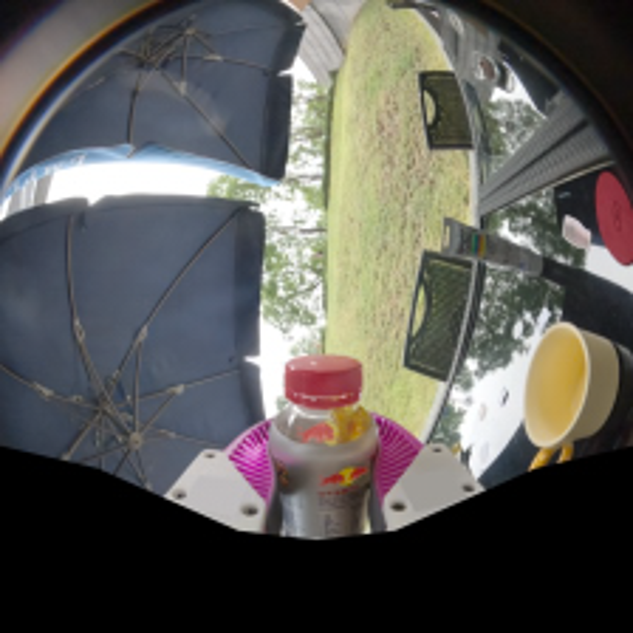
The spot at <156, 470> appears at a camera distance of 1.41 metres.
Along the camera's viewing axis, the spot at <388, 394> is 3.64 metres out.
Along the camera's viewing axis, the spot at <235, 354> is 2.01 metres out.
